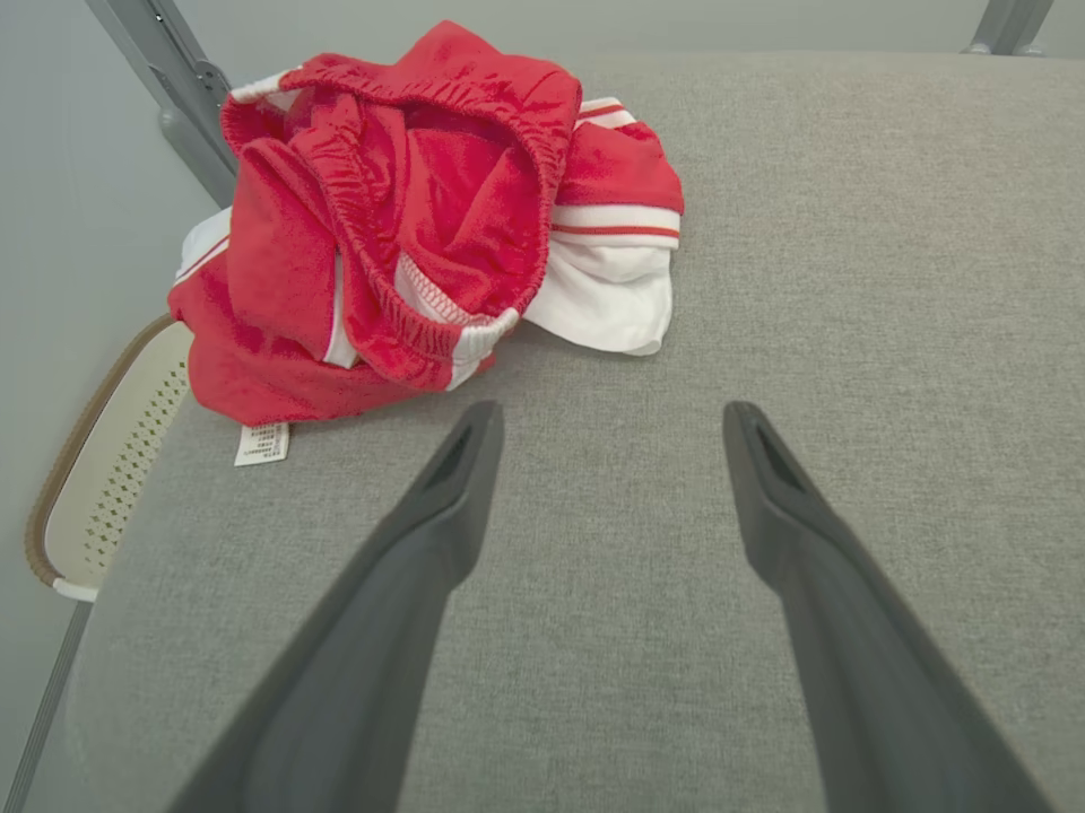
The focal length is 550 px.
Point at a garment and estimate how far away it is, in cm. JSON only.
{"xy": [405, 226], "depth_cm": 19.4}
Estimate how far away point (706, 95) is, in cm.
35.8
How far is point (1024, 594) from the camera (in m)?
0.192
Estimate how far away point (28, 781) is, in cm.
41.7
